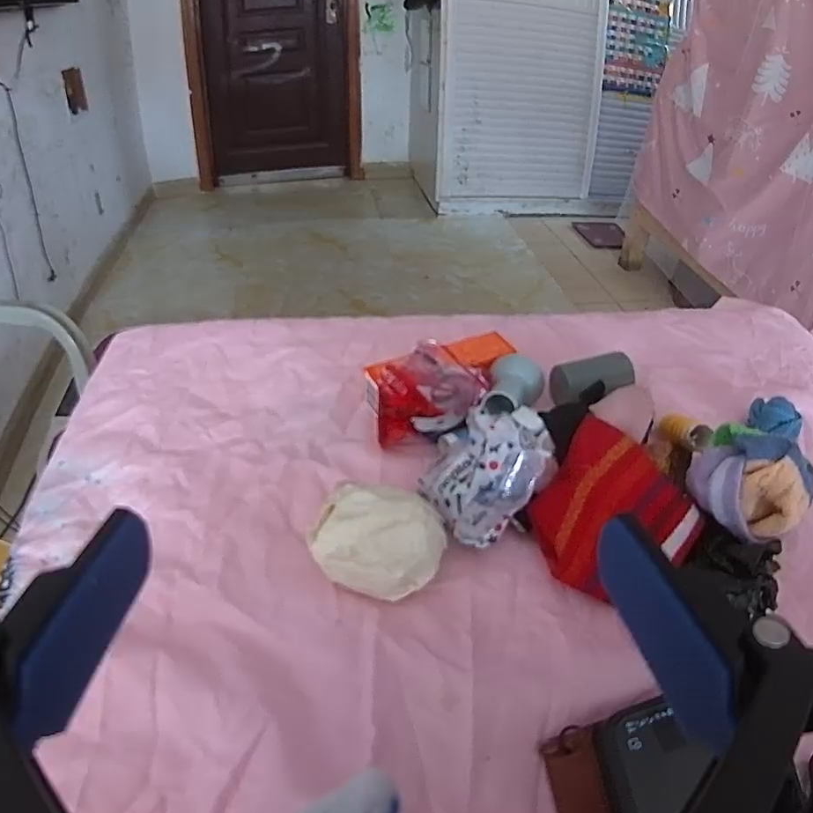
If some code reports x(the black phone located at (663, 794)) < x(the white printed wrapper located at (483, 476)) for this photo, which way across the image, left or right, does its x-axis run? Left
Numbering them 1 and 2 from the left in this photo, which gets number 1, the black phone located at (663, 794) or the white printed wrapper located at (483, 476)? The white printed wrapper
